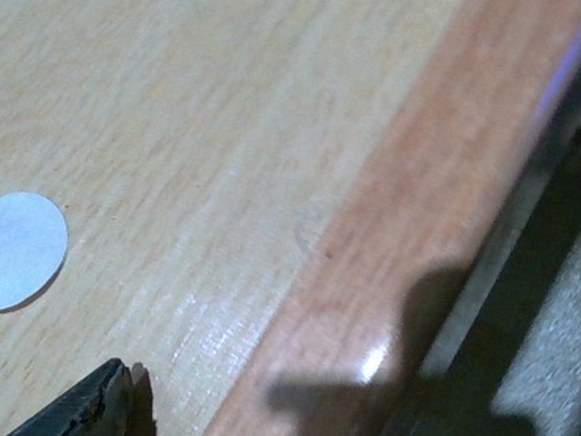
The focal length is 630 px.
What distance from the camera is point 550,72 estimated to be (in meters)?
0.099

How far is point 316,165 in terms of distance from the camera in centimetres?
11.5

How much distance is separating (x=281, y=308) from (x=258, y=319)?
1.3 centimetres

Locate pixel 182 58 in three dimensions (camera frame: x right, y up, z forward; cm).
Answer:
(-2.2, 3.3, 13.3)

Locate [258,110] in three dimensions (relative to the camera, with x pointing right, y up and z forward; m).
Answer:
(-0.006, 0.021, 0.123)

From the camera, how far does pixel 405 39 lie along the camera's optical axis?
0.392ft

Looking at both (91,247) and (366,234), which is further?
(91,247)

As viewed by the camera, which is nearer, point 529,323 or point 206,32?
point 206,32

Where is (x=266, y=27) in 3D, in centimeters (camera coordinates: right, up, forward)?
(-0.5, 3.9, 13.1)

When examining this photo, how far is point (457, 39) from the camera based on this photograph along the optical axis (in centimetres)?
10.6

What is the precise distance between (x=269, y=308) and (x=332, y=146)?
32 millimetres

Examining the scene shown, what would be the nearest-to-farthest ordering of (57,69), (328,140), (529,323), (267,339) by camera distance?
(267,339) → (328,140) → (57,69) → (529,323)

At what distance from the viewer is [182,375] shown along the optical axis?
0.346ft

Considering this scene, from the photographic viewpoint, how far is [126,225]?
121mm

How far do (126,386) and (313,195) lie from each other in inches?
1.78

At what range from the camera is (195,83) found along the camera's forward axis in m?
0.130

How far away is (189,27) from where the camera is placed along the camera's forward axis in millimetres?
136

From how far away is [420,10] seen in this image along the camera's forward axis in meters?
0.121

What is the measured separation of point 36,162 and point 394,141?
0.076 metres

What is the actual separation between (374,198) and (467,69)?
0.088ft

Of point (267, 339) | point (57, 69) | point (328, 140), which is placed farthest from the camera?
point (57, 69)

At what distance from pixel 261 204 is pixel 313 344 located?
3.3cm
